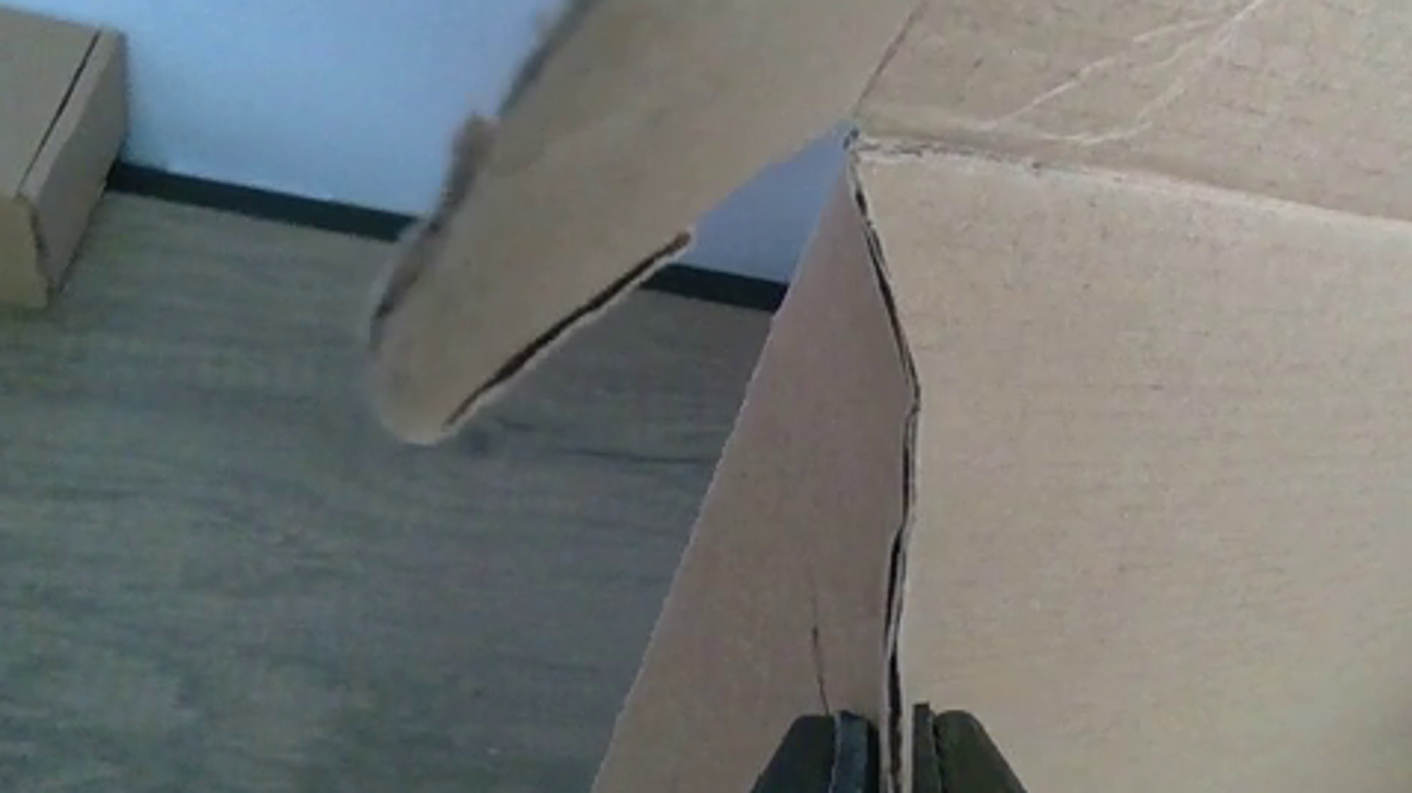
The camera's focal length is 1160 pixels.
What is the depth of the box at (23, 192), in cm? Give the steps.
True size ≈ 10.5 cm
Edge pixels: (23, 13), (23, 303)
Apparent size = 303 - 13 = 290 px
Depth = focal length × true size / apparent size = 1160 × 10.5 / 290 = 42.0 cm
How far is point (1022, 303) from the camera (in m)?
0.131
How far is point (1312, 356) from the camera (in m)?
0.162
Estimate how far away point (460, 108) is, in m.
0.471
